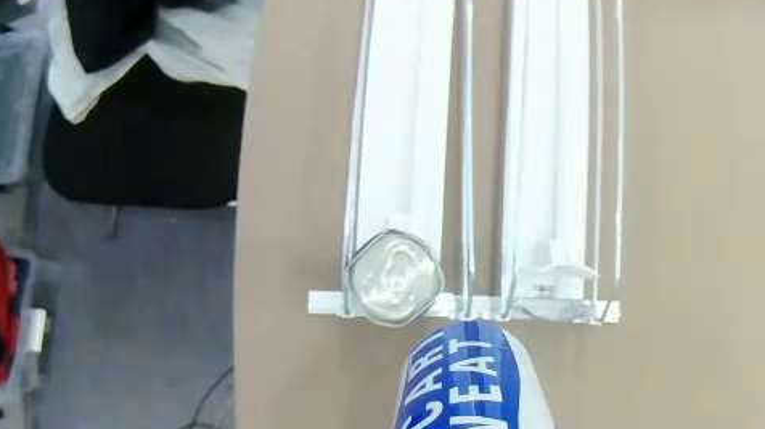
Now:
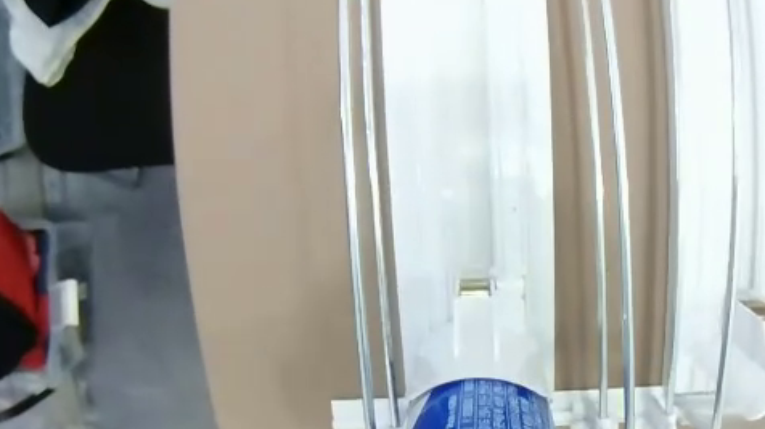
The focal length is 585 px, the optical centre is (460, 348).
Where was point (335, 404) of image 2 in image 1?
[313, 294]
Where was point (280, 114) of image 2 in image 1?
[304, 129]
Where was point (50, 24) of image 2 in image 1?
[87, 71]
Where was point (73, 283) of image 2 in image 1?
[42, 313]
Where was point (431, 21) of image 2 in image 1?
[389, 90]
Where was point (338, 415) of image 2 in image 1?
[310, 300]
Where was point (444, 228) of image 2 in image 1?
[384, 194]
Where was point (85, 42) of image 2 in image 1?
[108, 94]
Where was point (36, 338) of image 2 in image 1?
[2, 354]
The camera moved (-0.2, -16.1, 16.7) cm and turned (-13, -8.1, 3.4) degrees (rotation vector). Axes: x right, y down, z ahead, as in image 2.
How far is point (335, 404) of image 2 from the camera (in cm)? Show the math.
Same point in image 1: (313, 294)
Lens distortion: small
With the camera's turn undone = (313, 294) rotated by (13, 8.1, -3.4) degrees = (387, 165)
Shift in y = 165 − 404 = -239 px
Pixels from centre = 165 − 348 = -183 px
Depth = (focal length × move down − pixels from centre × move ahead) ÷ shift = (585 × (-16.1) − (-183) × 16.7) ÷ (-239) = (-9418.5 − (-3056.1)) ÷ (-239) = -6362.4 ÷ (-239) = 26.6 cm
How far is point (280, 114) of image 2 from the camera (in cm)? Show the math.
Same point in image 1: (304, 129)
Lens distortion: too large to triangulate
Depth ≈ 22.3 cm
